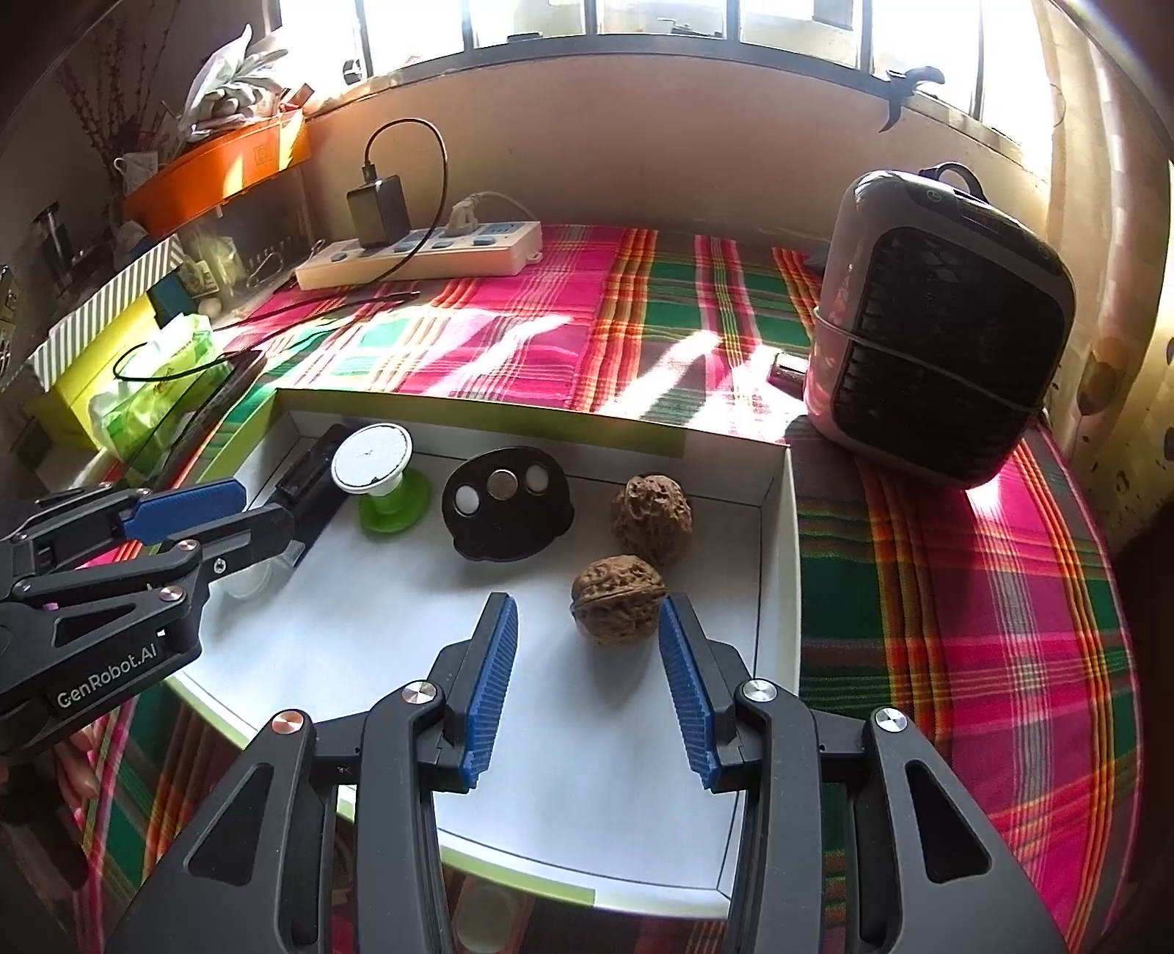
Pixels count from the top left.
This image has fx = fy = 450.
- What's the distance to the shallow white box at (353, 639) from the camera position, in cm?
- 14.3 cm.
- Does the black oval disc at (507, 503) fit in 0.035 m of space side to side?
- No.
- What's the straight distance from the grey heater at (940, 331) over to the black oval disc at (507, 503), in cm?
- 17.7 cm.
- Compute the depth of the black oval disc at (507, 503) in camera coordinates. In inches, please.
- 6.1 in.
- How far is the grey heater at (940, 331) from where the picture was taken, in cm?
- 12.3 cm.
